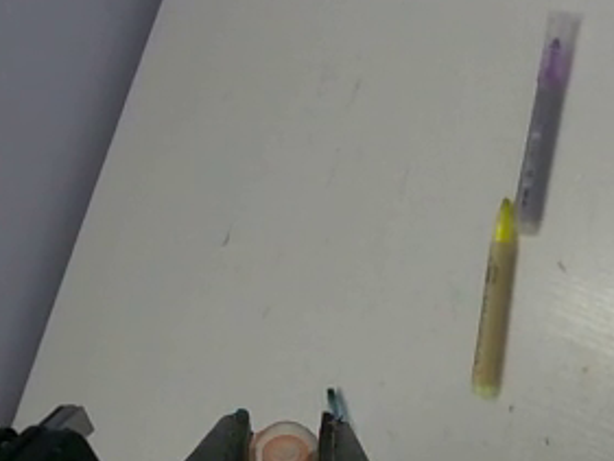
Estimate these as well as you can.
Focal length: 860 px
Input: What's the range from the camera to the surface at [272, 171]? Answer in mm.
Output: 619 mm
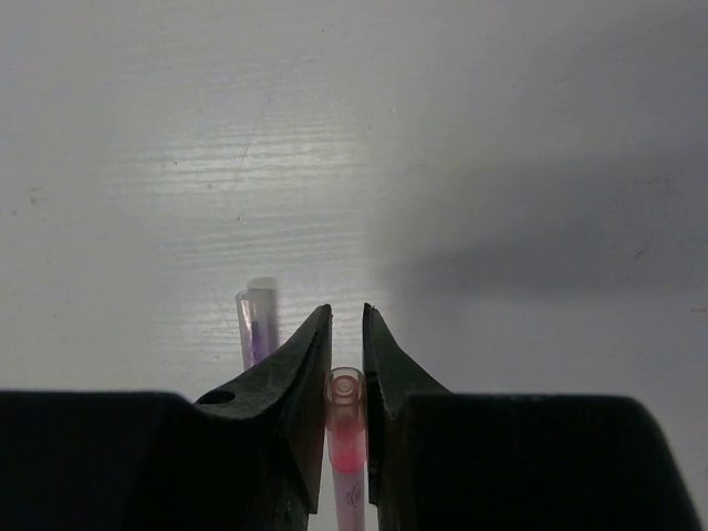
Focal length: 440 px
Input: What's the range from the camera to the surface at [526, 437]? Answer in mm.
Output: 33 mm
